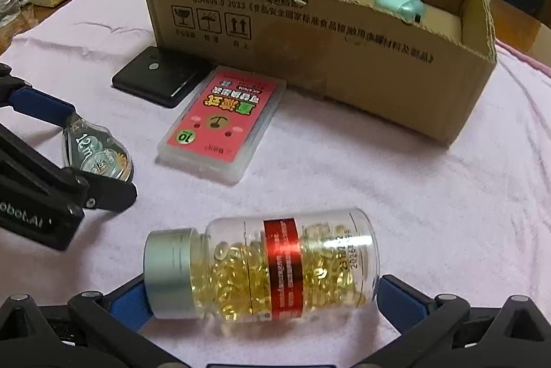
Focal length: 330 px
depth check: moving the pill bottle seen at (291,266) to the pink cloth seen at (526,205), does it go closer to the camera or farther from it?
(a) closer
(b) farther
b
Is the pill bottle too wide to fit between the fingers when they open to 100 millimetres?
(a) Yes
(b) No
b
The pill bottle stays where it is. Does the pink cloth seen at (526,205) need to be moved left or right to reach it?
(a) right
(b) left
b
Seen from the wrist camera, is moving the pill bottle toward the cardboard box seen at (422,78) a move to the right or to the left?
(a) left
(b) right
b
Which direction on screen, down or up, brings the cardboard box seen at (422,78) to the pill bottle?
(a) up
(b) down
b
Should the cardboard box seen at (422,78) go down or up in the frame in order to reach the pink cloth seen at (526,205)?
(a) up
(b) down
b
